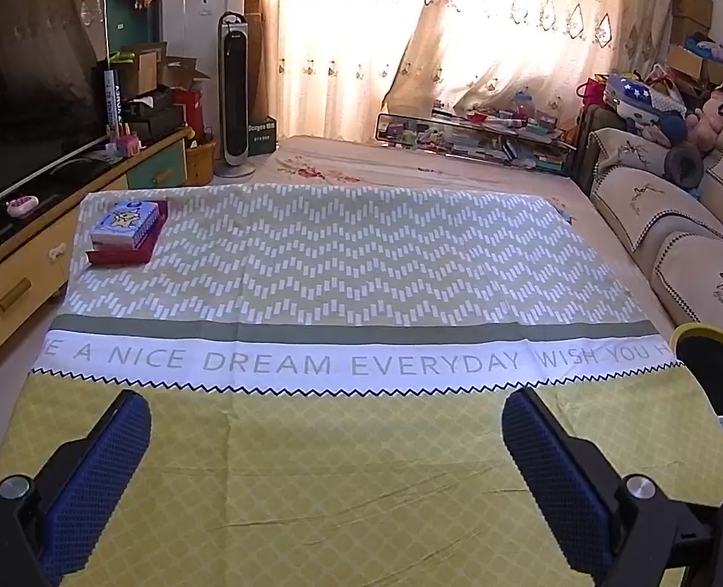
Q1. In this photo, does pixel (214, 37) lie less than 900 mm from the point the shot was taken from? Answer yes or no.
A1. No

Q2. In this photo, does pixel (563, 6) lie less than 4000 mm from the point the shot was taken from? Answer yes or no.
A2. Yes

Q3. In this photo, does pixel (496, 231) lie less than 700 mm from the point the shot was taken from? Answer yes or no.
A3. Yes

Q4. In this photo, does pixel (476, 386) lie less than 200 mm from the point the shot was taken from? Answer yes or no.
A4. No

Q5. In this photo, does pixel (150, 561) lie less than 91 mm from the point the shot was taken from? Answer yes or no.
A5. No

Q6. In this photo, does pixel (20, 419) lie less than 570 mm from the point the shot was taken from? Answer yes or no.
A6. Yes

